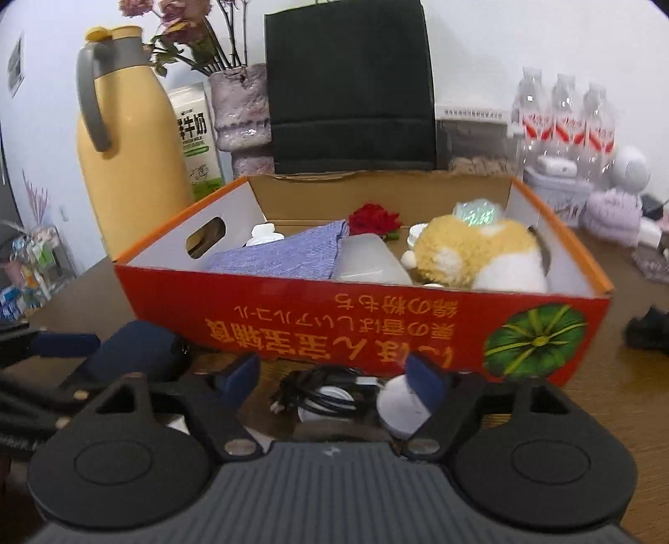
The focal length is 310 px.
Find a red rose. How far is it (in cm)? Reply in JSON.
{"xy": [370, 218], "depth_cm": 31.3}
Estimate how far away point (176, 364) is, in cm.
18.4
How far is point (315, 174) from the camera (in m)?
0.35
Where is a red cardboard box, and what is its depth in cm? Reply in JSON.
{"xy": [368, 327], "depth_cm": 15.8}
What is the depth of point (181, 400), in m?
0.07
